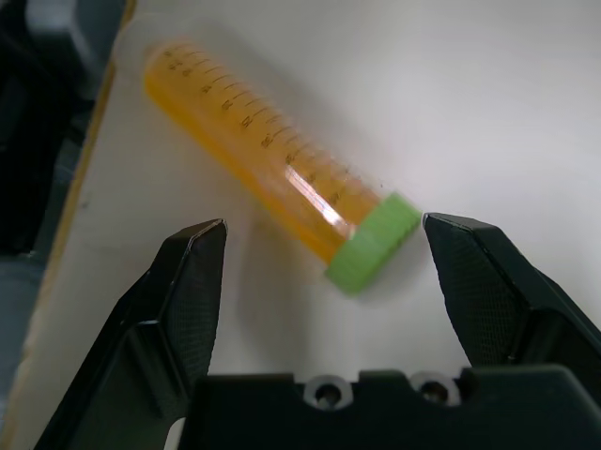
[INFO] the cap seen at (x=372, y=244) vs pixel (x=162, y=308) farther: The cap seen at (x=372, y=244)
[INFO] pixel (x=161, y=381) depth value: 65 mm
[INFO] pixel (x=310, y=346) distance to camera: 111 mm
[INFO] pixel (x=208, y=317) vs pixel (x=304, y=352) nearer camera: Pixel (x=208, y=317)
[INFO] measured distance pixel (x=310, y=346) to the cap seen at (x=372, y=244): 36 mm
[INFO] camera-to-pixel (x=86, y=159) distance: 129 mm
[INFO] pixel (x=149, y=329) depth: 60 mm
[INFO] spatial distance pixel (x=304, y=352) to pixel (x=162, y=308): 59 mm
